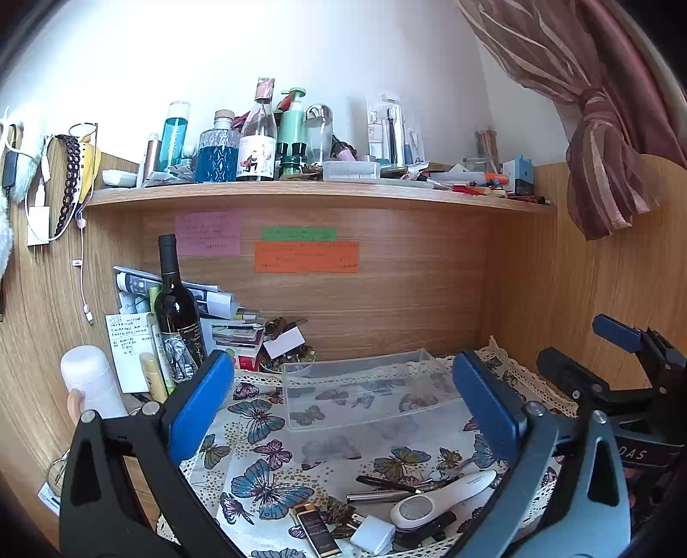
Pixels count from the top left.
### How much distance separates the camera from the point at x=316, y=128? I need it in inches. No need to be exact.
15 in

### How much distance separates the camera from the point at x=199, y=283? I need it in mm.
489 mm

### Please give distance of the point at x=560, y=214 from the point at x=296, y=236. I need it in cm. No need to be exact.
50 cm

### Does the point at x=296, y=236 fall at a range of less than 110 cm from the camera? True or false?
true

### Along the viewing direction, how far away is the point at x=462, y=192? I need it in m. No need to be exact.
0.32 m

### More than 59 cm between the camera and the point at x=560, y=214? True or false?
false

